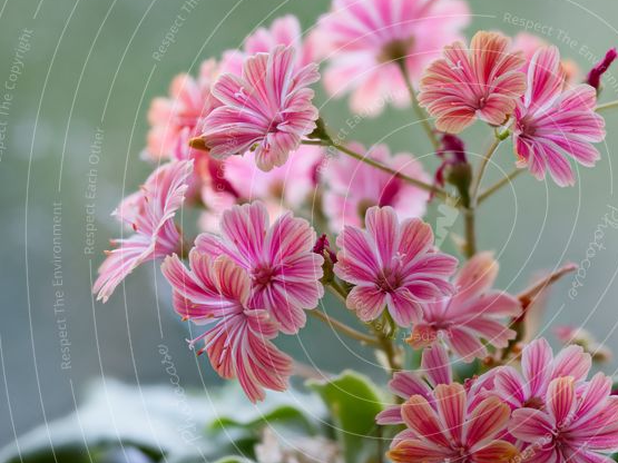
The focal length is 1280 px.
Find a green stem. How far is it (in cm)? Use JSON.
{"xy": [384, 168], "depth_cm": 26.8}
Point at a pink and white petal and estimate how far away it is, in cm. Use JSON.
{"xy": [417, 454], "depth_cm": 26.2}
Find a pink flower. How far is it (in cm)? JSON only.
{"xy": [386, 35], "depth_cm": 30.0}
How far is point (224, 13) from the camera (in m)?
0.388
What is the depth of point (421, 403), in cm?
26.0
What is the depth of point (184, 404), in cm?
35.6
